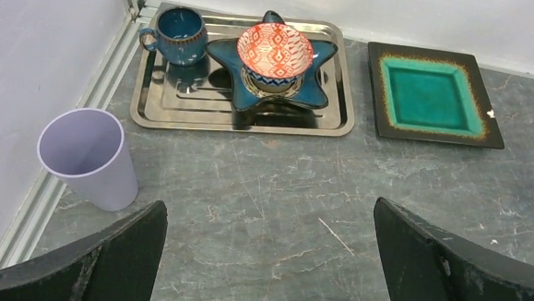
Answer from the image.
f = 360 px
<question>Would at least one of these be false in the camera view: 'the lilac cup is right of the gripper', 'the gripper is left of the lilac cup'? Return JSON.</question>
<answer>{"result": "yes"}</answer>
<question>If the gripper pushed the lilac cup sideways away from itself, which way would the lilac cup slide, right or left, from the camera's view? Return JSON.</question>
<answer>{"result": "left"}</answer>
